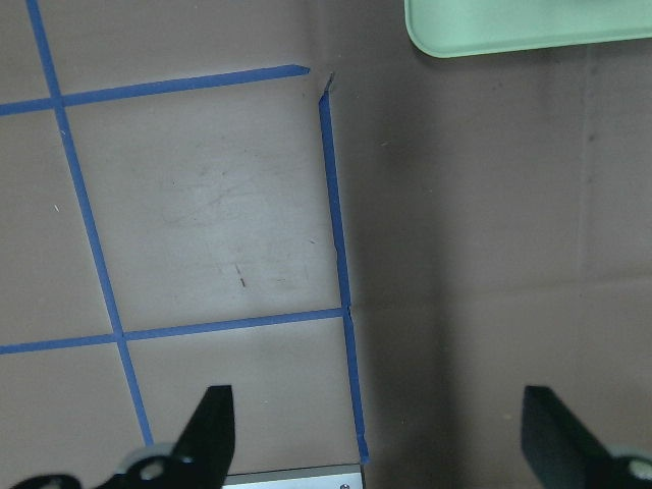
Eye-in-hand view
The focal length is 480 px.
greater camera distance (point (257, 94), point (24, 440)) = point (24, 440)
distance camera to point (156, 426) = 21.4 inches
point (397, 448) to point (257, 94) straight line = 16.6 inches
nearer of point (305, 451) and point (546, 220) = point (546, 220)
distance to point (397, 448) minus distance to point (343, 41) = 5.2 inches
